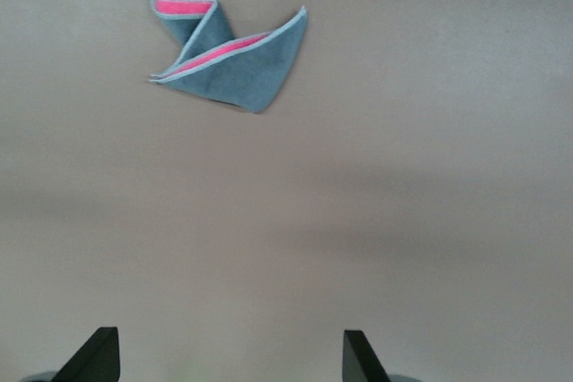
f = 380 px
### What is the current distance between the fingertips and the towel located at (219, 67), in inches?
15.3

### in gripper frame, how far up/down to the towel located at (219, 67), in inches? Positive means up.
7.3

